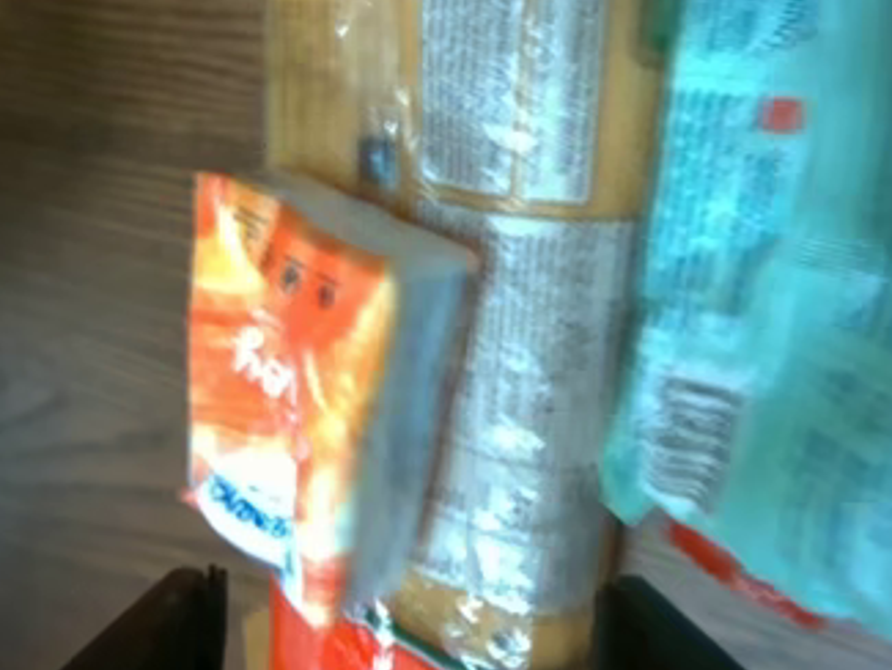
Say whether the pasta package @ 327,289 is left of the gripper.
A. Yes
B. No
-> A
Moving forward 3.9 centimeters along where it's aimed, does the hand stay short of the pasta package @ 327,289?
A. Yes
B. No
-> A
